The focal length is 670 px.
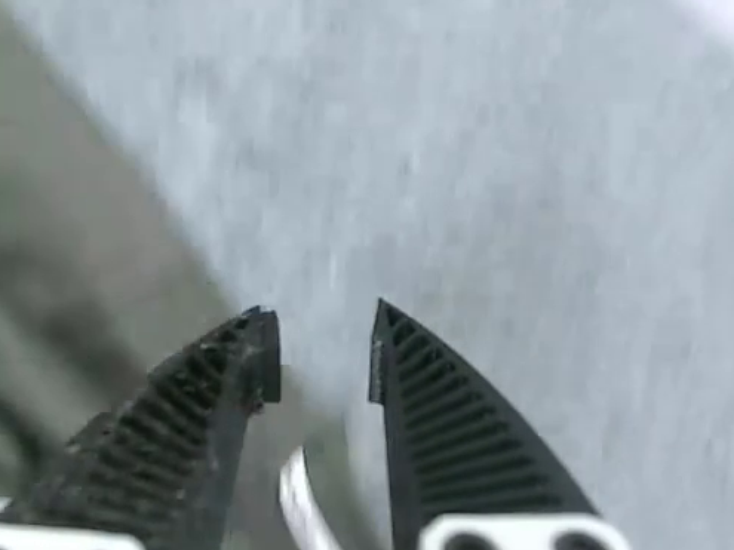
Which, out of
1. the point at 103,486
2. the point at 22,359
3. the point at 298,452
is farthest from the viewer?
the point at 298,452

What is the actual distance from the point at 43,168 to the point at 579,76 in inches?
8.69

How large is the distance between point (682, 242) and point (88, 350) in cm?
26.1

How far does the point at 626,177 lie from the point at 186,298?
0.201m

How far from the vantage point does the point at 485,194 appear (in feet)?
0.916

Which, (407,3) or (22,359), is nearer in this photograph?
(22,359)

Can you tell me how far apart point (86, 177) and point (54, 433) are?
8.3 cm

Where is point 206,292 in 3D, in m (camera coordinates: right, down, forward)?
(-0.056, 0.006, 0.232)

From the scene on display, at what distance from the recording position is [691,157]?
323 millimetres

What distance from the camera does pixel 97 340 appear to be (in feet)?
0.713

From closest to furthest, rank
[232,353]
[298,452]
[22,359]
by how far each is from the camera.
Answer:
[232,353] → [22,359] → [298,452]

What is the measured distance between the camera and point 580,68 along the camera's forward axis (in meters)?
0.297

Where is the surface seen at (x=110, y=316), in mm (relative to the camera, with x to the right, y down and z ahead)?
(-85, 14, 219)

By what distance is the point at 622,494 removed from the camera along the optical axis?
30.9 centimetres

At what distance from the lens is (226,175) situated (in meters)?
0.234

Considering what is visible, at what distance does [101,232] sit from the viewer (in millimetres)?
218

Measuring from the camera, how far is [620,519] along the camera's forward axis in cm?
30.9

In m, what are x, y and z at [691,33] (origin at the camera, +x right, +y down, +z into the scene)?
(0.151, -0.113, 0.322)

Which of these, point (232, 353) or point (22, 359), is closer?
point (232, 353)

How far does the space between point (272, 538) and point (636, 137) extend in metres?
0.229

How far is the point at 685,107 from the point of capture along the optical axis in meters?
0.321

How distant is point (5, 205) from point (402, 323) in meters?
0.148
